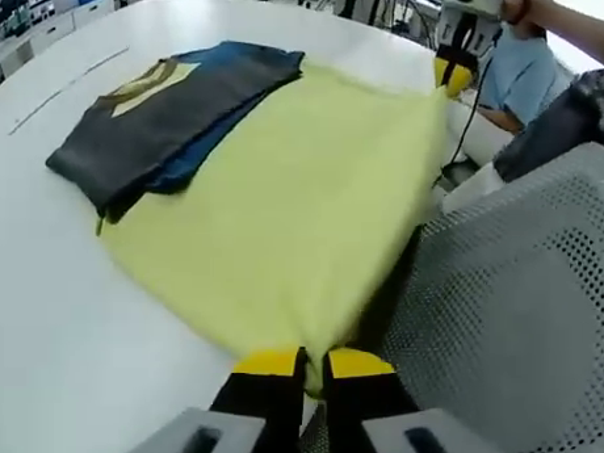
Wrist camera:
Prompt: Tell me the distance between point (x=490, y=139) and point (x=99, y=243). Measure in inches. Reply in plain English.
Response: The actual distance between point (x=490, y=139) and point (x=99, y=243) is close to 40.0 inches.

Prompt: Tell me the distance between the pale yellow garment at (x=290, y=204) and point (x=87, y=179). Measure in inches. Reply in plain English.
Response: The actual distance between the pale yellow garment at (x=290, y=204) and point (x=87, y=179) is close to 7.6 inches.

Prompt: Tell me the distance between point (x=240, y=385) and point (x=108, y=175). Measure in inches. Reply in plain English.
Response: The actual distance between point (x=240, y=385) and point (x=108, y=175) is close to 8.7 inches.

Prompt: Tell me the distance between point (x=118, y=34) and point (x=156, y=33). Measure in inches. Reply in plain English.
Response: The actual distance between point (x=118, y=34) and point (x=156, y=33) is close to 6.2 inches.

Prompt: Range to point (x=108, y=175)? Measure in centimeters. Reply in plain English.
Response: The range from the camera to point (x=108, y=175) is 20.2 centimeters.

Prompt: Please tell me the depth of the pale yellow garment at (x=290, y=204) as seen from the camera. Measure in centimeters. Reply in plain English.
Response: The camera is separated from the pale yellow garment at (x=290, y=204) by 21.1 centimeters.

